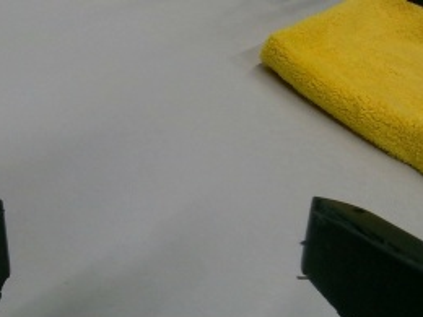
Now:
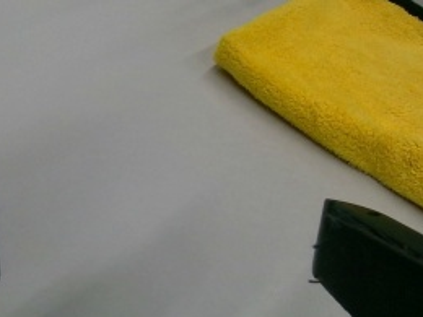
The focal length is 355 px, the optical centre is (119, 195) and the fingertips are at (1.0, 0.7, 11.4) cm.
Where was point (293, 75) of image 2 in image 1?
[336, 73]
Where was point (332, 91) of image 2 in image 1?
[373, 88]
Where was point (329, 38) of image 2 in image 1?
[367, 42]
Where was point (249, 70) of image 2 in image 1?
[295, 66]
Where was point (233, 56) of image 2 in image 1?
[280, 53]
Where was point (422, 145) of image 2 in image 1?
out of view
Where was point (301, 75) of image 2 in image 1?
[343, 73]
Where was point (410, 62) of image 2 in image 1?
out of view
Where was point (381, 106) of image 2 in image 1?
[419, 103]
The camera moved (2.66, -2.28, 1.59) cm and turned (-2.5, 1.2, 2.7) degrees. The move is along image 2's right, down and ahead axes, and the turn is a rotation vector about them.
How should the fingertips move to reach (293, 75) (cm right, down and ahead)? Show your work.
Same point in image 1: (336, 73)
Lens distortion: small
Corrected for the turn = (336, 73) rotated by (2.5, -1.2, -2.7) degrees = (323, 47)
Disparity in x = 323 - 293 = 30 px
Pixels from centre = 323 - 119 = 204 px
Depth = (focal length · move right - pixels from centre · move ahead) / disparity = (355 · 2.66 - 204 · 1.59) / 30 = (944.3 - 324.36) / 30 = 619.94 / 30 = 20.7 cm
Right of the camera ≈ 10.3 cm
Down from the camera ≈ -7.1 cm
From the fingertips = (right, down, depth) - fingertips = (10.3, -7.1, 20.7) - (1.0, 0.7, 11.4) = (9.3, -7.8, 9.3) cm
Between the fingers? no
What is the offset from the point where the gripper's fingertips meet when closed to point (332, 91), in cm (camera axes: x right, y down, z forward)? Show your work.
Same point in image 1: (373, 88)
Lens distortion: small
Corrected for the turn = (373, 88) rotated by (2.5, -1.2, -2.7) degrees = (360, 61)
Disparity in y = 61 - 91 = -30 px
Pixels from centre = 61 - 195 = -134 px
Depth = (focal length · move down - pixels from centre · move ahead) / disparity = (355 · (-2.28) - (-134) · 1.59) / (-30) = (-809.4 - (-213.06)) / (-30) = -596.34 / (-30) = 19.9 cm
Right of the camera ≈ 12.1 cm
Down from the camera ≈ -5.9 cm
From the fingertips = (right, down, depth) - fingertips = (12.1, -5.9, 19.9) - (1.0, 0.7, 11.4) = (11.1, -6.6, 8.5) cm
Between the fingers? no
